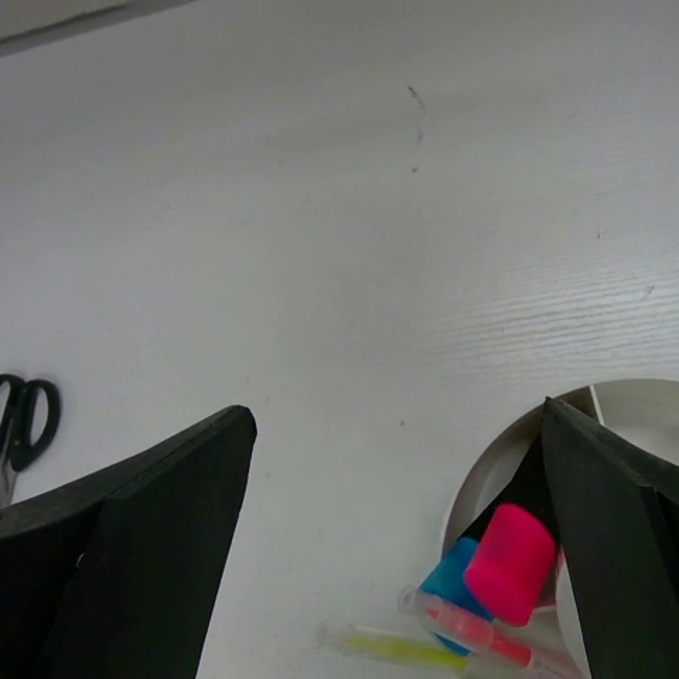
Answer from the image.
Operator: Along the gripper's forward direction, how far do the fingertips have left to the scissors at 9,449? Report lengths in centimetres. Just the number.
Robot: 10.3
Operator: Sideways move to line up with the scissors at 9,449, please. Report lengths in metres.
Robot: 0.266 to the left
